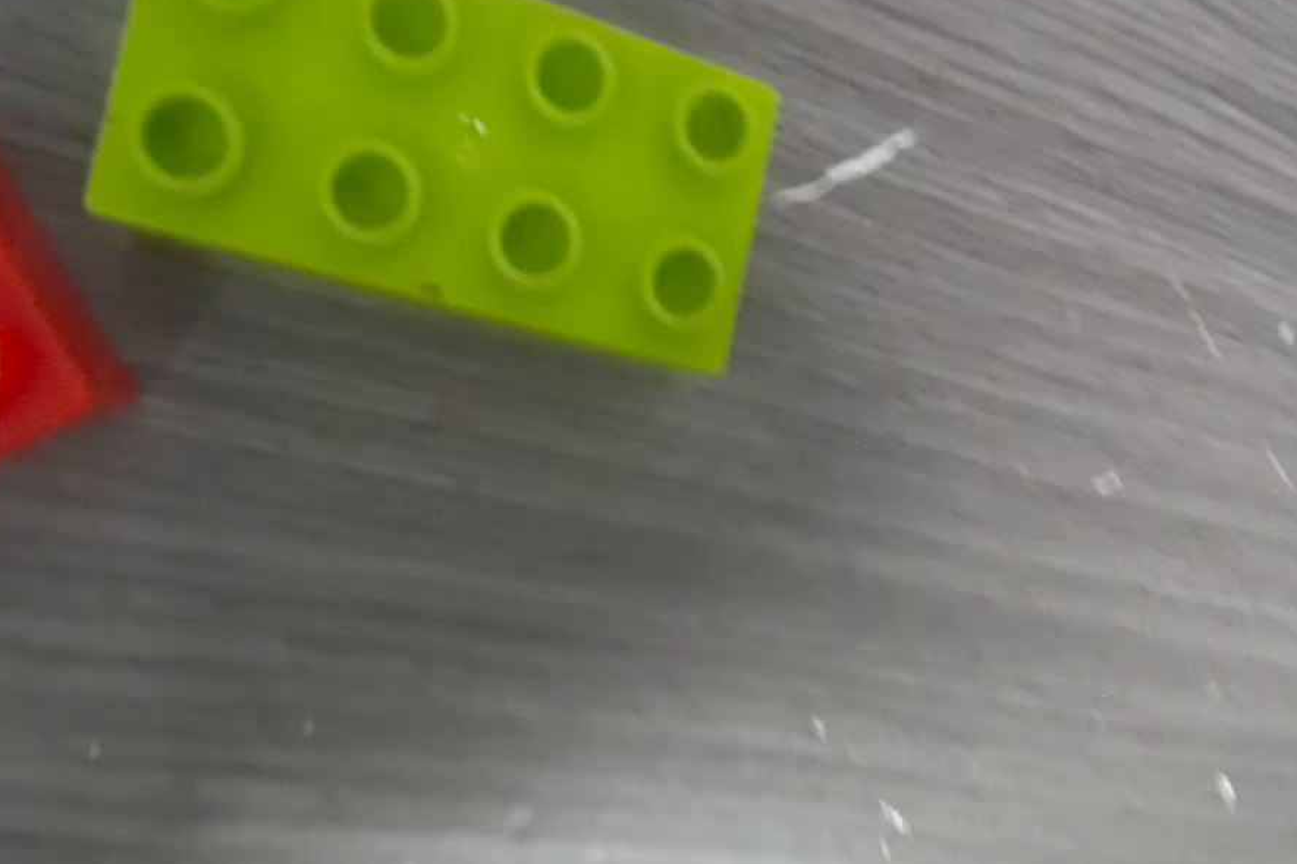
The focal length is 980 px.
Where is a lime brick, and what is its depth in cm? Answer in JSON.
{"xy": [373, 123], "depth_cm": 9.6}
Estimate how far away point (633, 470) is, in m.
0.125
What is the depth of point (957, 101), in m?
0.141
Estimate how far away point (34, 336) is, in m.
0.087
